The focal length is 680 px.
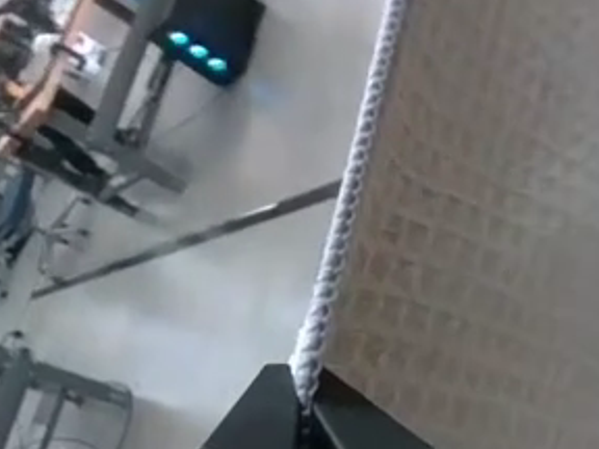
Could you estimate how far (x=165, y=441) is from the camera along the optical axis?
2246 mm

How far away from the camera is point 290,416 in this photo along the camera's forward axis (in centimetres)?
8.1

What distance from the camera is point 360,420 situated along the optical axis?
3.17 inches

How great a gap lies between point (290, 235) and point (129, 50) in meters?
1.32

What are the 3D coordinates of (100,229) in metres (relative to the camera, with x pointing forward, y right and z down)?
(3.600, -1.081, 0.030)

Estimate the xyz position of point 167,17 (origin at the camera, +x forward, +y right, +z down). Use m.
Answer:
(3.033, -0.591, -0.911)

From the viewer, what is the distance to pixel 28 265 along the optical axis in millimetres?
3782

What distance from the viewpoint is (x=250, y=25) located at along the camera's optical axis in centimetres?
327.9

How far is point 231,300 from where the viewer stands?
235.9 cm

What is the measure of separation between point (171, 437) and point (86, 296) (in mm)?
1340

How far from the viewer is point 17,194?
345.9 centimetres

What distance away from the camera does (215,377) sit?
2210mm

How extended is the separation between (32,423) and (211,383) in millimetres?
957

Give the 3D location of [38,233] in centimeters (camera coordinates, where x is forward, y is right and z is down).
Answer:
(368.1, -146.4, 5.3)

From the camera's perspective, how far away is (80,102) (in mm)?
2984

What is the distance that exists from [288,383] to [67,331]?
344.0cm
